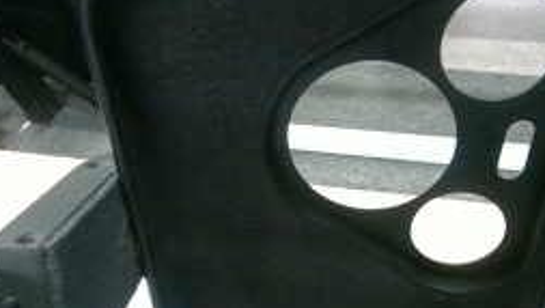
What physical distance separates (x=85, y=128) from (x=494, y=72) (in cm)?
123.8

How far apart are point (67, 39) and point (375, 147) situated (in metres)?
0.903

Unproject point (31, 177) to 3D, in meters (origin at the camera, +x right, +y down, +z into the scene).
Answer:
(-0.224, 0.023, 0.451)

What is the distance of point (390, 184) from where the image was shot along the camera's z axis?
3.836ft

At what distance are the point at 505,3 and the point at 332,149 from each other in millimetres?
861

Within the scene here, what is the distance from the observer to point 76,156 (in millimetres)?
1381

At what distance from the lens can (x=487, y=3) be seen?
1598 millimetres

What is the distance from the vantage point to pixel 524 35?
1.452 m

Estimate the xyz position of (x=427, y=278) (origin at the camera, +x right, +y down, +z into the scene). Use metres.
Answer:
(0.027, 0.022, 0.078)

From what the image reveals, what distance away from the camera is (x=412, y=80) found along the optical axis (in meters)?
1.413

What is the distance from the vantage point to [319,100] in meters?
1.434

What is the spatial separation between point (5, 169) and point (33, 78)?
1097 millimetres

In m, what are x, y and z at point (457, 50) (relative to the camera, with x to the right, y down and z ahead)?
(0.588, -0.326, 1.464)

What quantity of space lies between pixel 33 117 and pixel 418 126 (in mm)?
1158

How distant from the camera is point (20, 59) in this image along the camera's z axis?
4.550 ft

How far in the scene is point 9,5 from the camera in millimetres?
1287

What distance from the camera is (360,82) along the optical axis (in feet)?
4.752
